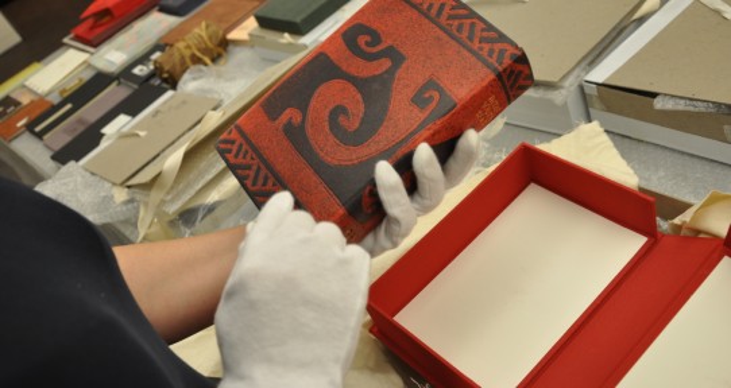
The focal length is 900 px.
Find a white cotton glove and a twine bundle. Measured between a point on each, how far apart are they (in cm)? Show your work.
White cotton glove: at (424, 191), depth ≈ 74.2 cm
Twine bundle: at (192, 51), depth ≈ 133.9 cm
Difference across the image ≈ 37.3 cm
Depth difference = 133.9 − 74.2 = 59.7 cm
Distance = √(difference across the image² + depth difference²) = √(37.3² + 59.7²) = 70.4 cm
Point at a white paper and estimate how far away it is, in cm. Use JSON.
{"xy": [57, 70], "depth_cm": 154.2}
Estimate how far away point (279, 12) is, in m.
1.22
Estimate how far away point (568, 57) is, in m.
0.92
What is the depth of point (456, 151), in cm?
74.3
